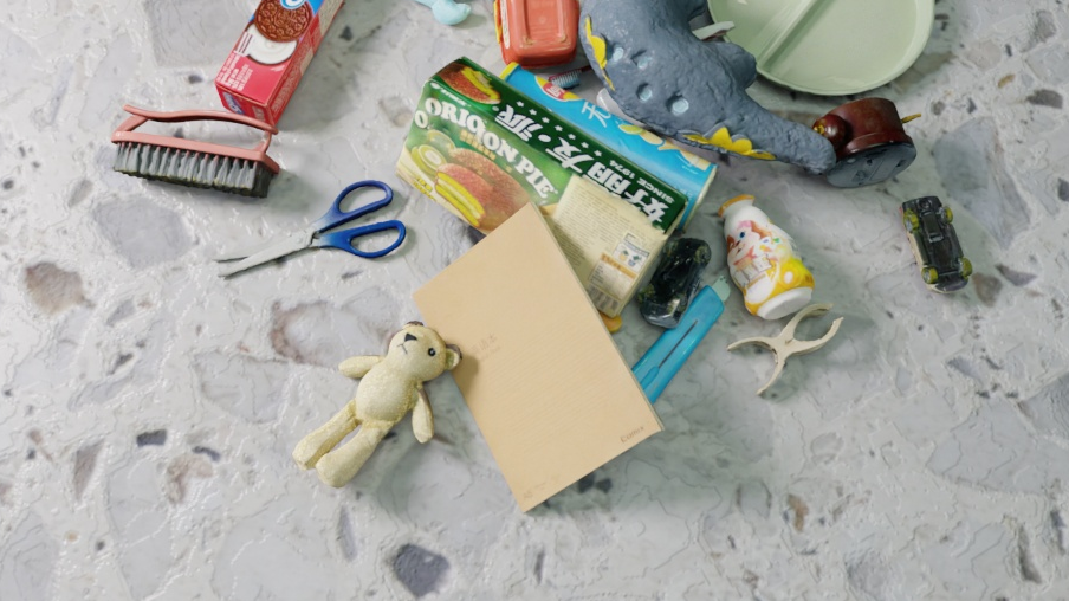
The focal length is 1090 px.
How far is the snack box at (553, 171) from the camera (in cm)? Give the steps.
Edges: (414, 108), (654, 262)
Actual size parallel to the image plane ≈ 24.5 cm
Size in the image = √((654 - 414)² + (262 - 108)²) = 285 px
Distance = focal length · actual size / size in the image = 1090 · 24.5 / 285 = 93.7 cm
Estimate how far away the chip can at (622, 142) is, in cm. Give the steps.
Edges: (507, 64), (692, 218)
Actual size parallel to the image plane ≈ 21.8 cm
Size in the image = √((692 - 507)² + (218 - 64)²) = 241 px
Distance = focal length · actual size / size in the image = 1090 · 21.8 / 241 = 98.6 cm
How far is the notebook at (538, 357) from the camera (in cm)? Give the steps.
Edges: (466, 251), (592, 471)
Actual size parallel to the image plane ≈ 20.9 cm
Size in the image = √((592 - 466)² + (471 - 251)²) = 254 px
Distance = focal length · actual size / size in the image = 1090 · 20.9 / 254 = 89.7 cm
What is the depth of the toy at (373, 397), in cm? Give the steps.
Edges: (424, 324), (336, 488)
Actual size parallel to the image plane ≈ 15.2 cm
Size in the image = √((424 - 336)² + (488 - 324)²) = 186 px
Distance = focal length · actual size / size in the image = 1090 · 15.2 / 186 = 89.1 cm
